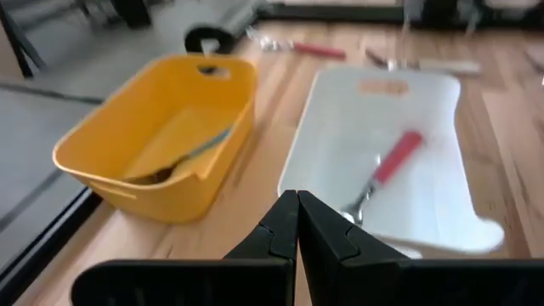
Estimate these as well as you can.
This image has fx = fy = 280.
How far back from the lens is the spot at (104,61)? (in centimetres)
approximately 257.6 centimetres
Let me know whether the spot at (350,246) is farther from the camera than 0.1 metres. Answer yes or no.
no
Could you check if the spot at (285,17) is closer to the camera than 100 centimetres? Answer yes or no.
yes
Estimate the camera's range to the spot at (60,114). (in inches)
approximately 79.4 inches
